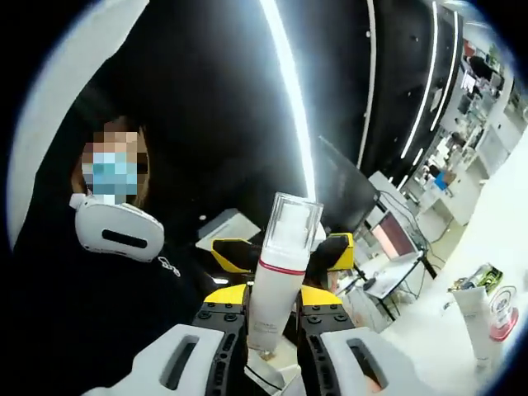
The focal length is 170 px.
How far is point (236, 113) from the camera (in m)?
1.864
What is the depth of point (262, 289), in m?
0.094
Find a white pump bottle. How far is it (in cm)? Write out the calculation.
Position in the image: (280, 280)
Edge pixels: (255, 269), (302, 281)
Span in pixels = √((302 - 255)² + (281 - 269)²) = 49 px
Actual span ≈ 2.8 cm
Distance from the camera = focal length × actual span / span in pixels = 170 × 2.8 / 49 = 9.7 cm
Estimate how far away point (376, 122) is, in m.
2.990
